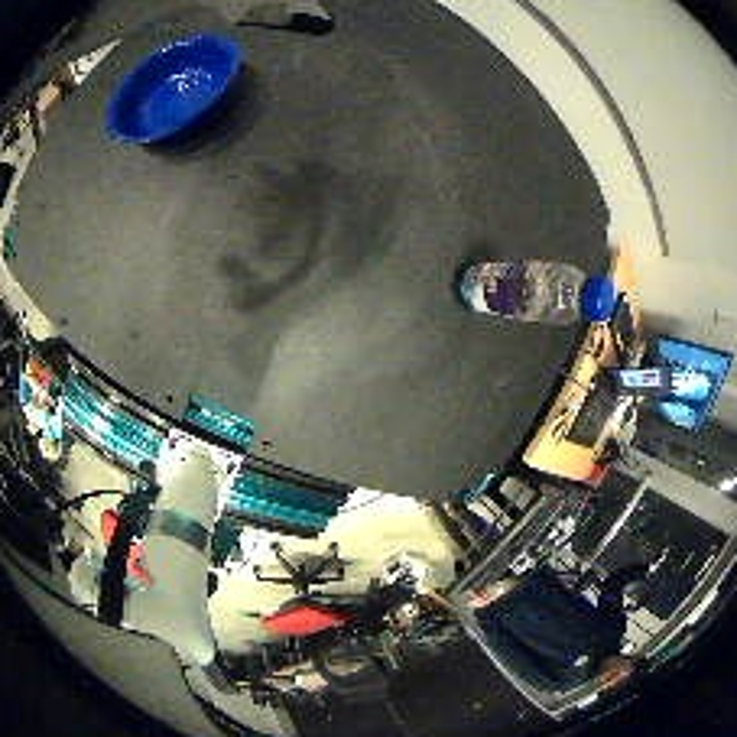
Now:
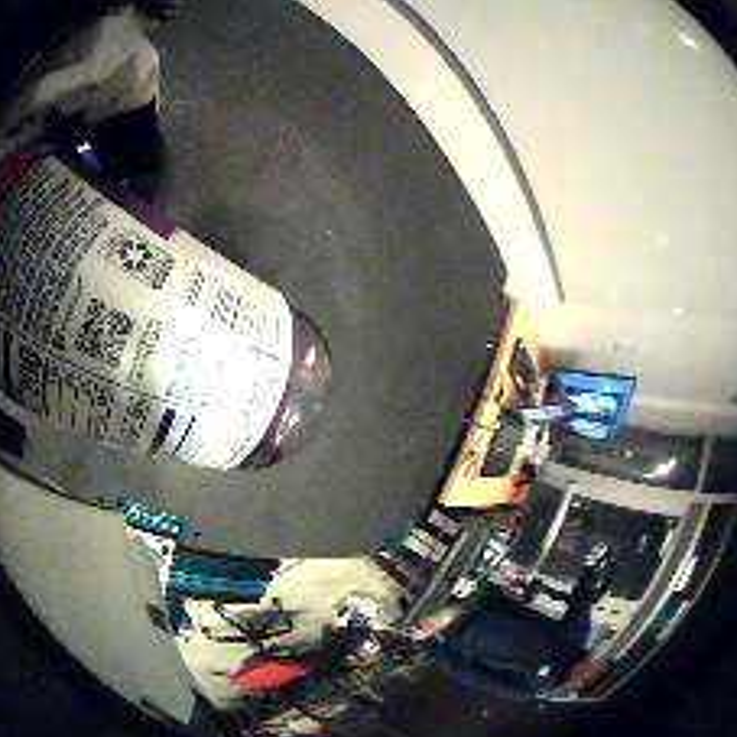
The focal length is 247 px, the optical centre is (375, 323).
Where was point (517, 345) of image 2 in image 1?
[620, 299]
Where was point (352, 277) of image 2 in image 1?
[446, 190]
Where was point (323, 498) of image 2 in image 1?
[404, 427]
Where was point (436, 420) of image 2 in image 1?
[532, 366]
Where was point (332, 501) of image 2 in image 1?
[413, 433]
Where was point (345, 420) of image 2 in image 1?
[437, 342]
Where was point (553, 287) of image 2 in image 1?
[656, 236]
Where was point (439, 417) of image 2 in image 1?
[535, 363]
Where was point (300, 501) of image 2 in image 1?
[379, 427]
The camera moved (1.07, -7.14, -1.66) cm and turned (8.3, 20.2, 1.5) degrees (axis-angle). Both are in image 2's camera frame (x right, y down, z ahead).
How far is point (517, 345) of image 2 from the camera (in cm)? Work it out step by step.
Same point in image 1: (620, 299)
Lens distortion: too large to triangulate
Estimated depth ≈ 80.3 cm
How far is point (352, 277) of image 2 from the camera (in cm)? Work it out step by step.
Same point in image 1: (446, 190)
Lens distortion: too large to triangulate
Estimated depth ≈ 37.5 cm
